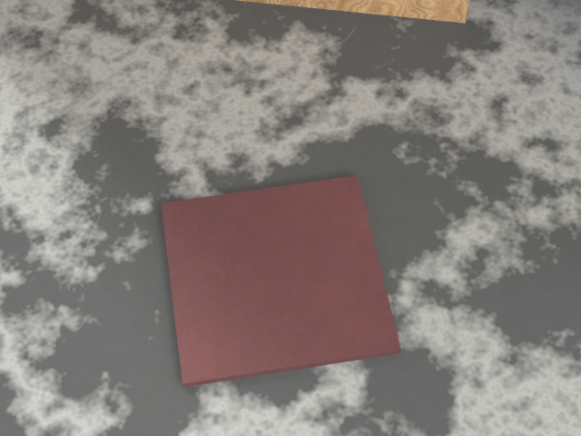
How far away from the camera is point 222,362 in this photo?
0.36 m

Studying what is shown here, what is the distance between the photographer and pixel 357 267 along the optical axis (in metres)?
0.38

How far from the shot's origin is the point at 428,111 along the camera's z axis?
42.7cm

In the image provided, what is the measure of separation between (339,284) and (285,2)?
14.3cm

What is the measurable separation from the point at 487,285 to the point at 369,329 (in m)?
0.05

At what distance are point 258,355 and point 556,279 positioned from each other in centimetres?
11.0

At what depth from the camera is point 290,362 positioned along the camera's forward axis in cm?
36.2

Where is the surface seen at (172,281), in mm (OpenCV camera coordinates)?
(-42, 22, 381)

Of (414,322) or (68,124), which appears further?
(68,124)

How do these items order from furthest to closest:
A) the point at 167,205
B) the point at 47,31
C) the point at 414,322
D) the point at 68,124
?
the point at 47,31 > the point at 68,124 > the point at 167,205 > the point at 414,322

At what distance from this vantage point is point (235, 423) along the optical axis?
0.35 m

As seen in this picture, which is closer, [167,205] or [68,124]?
[167,205]

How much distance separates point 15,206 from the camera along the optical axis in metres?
0.40

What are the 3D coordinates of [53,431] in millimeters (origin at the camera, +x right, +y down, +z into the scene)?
(-78, 70, 353)

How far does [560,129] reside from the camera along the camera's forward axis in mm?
421

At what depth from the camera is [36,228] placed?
15.67 inches

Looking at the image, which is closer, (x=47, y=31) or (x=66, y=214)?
(x=66, y=214)

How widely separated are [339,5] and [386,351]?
165 millimetres

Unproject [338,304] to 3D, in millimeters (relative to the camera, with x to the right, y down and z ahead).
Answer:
(17, 30, 375)

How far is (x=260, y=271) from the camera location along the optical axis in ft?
1.26

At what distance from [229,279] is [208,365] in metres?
0.03

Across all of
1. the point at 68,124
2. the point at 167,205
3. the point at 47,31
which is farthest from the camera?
the point at 47,31
